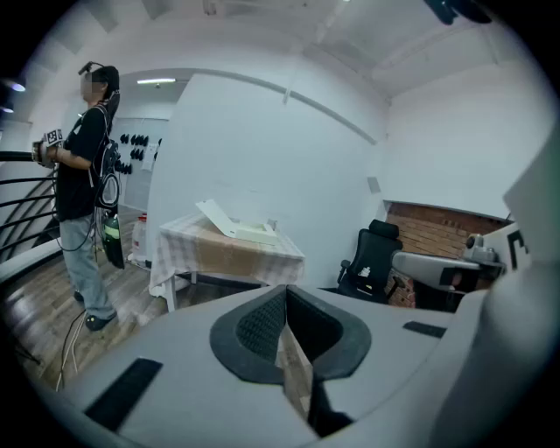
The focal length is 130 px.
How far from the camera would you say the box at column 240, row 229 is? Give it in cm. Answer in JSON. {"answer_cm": 72.1}
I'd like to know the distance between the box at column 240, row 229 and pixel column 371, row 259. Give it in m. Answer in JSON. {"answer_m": 1.427}
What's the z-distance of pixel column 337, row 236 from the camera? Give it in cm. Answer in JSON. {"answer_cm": 151.5}
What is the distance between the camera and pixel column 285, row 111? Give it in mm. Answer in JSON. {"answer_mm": 1097}
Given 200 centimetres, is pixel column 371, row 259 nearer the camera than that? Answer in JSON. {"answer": true}
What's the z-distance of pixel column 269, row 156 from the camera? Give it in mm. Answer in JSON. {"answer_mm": 1156}
